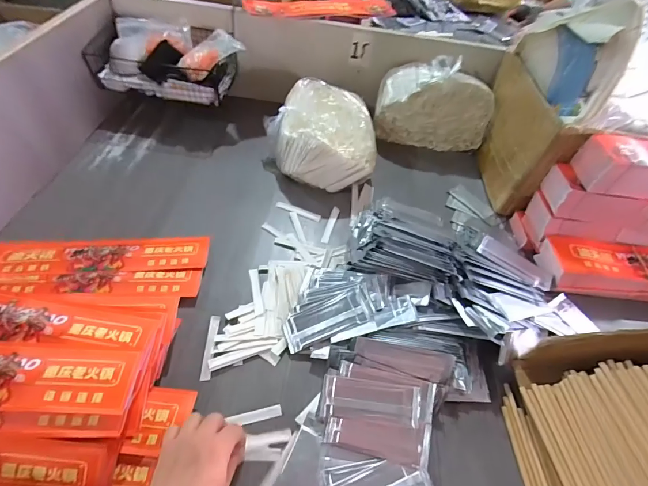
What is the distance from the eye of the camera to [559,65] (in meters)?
0.619

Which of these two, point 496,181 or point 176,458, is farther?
point 496,181

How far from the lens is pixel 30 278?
0.519 m

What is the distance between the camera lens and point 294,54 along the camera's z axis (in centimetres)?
77.0

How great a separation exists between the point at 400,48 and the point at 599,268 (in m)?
0.591

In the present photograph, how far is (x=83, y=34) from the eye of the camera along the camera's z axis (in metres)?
0.685

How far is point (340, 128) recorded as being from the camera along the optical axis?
2.245 feet

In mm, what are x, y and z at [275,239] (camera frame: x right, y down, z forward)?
(-87, -7, 624)

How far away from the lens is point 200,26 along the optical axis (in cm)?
77.1

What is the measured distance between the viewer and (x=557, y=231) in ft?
2.017

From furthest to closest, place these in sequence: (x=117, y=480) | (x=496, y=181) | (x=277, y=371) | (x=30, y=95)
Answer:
(x=496, y=181)
(x=30, y=95)
(x=277, y=371)
(x=117, y=480)

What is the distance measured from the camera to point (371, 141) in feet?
2.295

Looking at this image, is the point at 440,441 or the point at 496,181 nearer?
the point at 440,441

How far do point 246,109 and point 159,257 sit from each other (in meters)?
0.436

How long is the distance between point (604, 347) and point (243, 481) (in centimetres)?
47.0

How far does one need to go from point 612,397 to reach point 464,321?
18.8 centimetres

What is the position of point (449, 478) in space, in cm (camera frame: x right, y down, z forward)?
(15.2, 28.6, 42.3)

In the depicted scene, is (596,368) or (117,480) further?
(596,368)

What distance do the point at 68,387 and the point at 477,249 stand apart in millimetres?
611

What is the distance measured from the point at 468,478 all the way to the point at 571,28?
680mm

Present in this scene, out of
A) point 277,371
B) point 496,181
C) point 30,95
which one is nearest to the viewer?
point 277,371

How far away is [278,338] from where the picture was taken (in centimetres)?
50.1

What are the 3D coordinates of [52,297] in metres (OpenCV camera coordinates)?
(-0.365, 0.073, 0.469)
